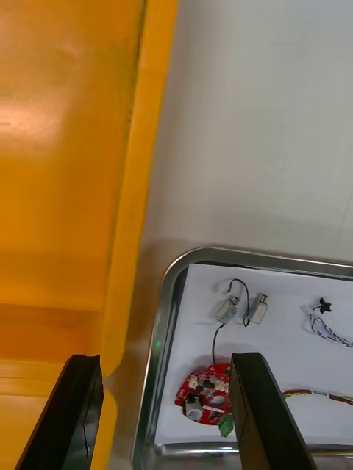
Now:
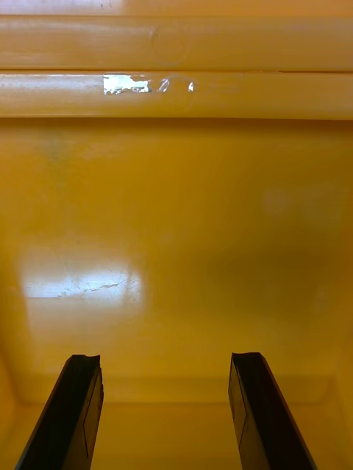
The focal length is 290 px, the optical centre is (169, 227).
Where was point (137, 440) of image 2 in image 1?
out of view
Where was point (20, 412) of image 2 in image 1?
out of view
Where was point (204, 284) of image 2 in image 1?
out of view
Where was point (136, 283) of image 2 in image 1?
out of view
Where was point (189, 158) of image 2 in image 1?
out of view
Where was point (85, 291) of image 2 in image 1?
out of view
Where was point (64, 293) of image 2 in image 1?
out of view
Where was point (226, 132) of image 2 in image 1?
out of view
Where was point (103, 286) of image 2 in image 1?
out of view
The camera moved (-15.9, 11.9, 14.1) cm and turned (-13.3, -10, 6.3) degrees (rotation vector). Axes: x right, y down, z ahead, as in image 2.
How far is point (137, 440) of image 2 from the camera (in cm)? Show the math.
Same point in image 1: out of view, so can't triangulate
Depth ≈ 25.5 cm
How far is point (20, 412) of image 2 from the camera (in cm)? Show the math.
Same point in image 1: out of view, so can't triangulate
Depth ≈ 27.3 cm
